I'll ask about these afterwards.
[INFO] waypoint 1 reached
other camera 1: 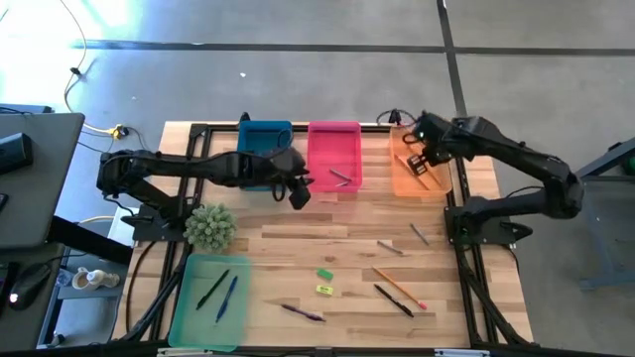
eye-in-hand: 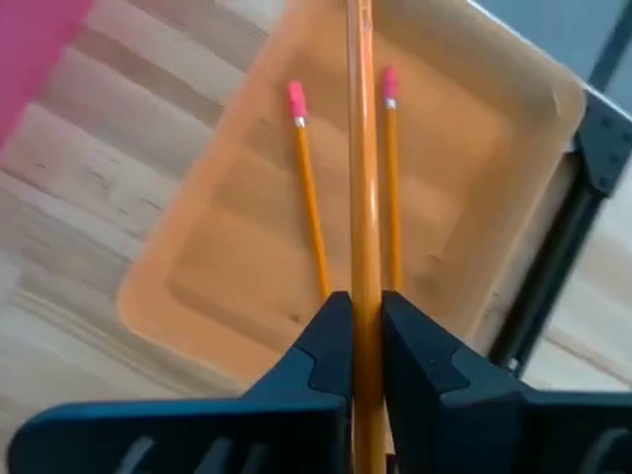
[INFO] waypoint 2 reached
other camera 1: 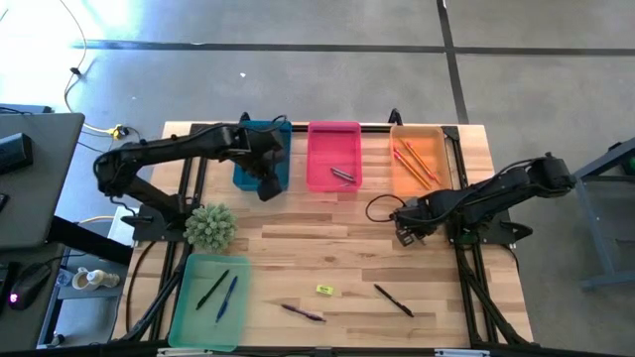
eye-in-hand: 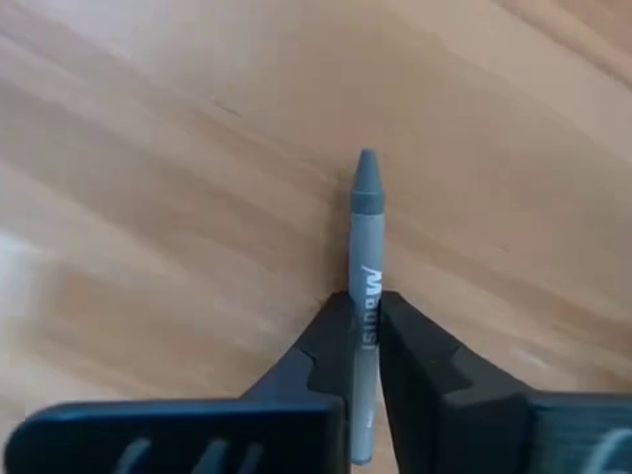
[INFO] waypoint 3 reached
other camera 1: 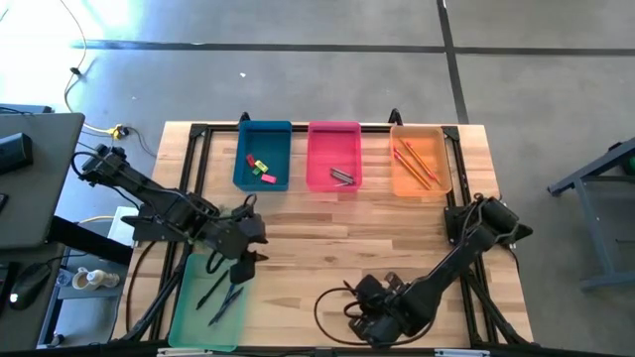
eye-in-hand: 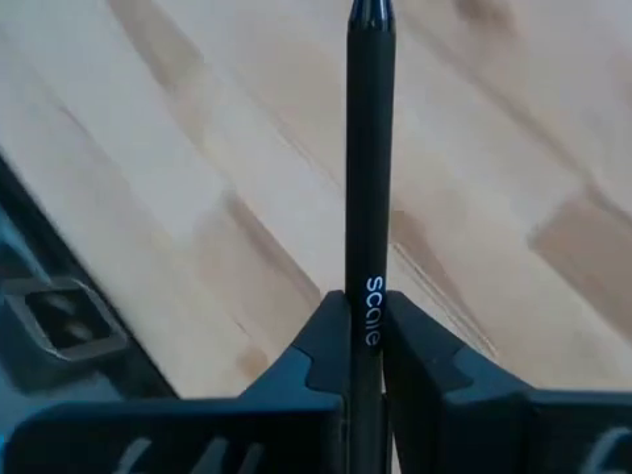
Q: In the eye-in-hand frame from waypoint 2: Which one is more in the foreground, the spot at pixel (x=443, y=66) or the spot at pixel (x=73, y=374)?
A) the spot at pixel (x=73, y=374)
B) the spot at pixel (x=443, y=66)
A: B) the spot at pixel (x=443, y=66)
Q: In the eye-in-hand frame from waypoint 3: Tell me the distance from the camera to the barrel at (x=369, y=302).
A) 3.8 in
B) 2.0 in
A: A) 3.8 in
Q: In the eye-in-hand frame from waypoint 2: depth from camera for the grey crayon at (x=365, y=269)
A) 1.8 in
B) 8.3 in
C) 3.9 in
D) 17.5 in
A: C) 3.9 in
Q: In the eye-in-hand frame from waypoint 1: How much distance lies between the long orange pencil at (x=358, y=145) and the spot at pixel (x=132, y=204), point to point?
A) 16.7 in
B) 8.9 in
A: B) 8.9 in
